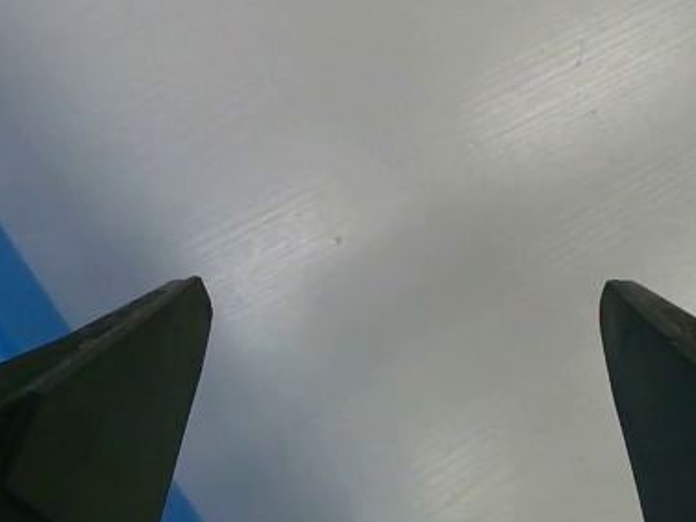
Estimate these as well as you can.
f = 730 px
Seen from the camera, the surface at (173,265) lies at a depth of 34.7 centimetres.
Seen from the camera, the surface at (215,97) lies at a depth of 34.5 centimetres.
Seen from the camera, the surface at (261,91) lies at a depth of 34.4 centimetres.
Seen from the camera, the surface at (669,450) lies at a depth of 10.7 centimetres.
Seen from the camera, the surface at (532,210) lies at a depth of 34.0 centimetres.
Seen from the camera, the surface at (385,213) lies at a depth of 34.3 centimetres.
